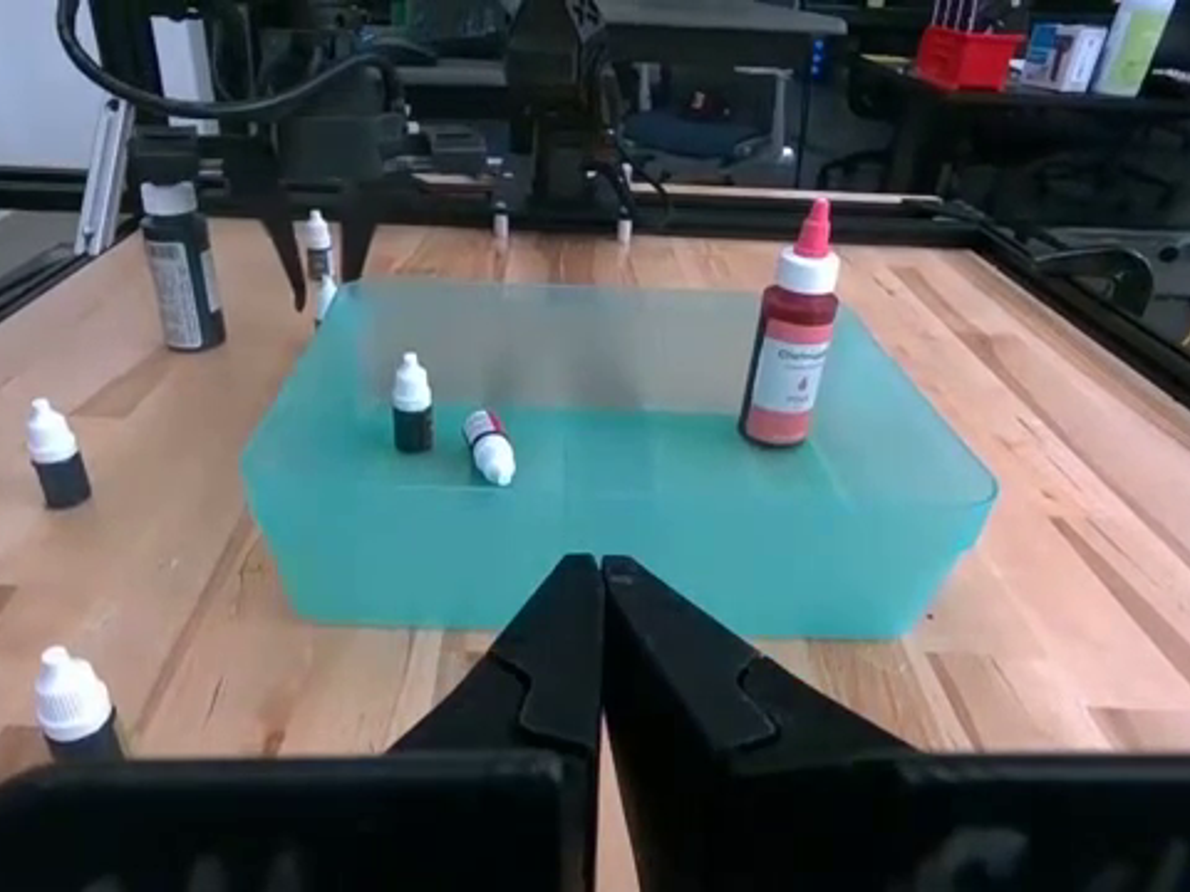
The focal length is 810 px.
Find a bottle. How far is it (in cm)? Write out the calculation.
Position in the image: (799, 308)
Endpoints: (771, 444), (820, 199)
Size in the image = sqrt((820 - 771)^2 + (444 - 199)^2) = 250 px
Physical size: about 11.8 cm
Depth = focal length * physical size / size in the image = 810 * 11.8 / 250 = 38.2 cm
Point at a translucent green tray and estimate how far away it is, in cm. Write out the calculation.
Position in the image: (809, 536)
Endpoints: (246, 448), (985, 469)
Size in the image = sqrt((985 - 246)^2 + (469 - 448)^2) = 739 px
Physical size: about 24.9 cm
Depth = focal length * physical size / size in the image = 810 * 24.9 / 739 = 27.3 cm
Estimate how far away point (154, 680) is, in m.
0.271
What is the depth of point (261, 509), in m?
0.258
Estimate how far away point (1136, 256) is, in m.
0.581
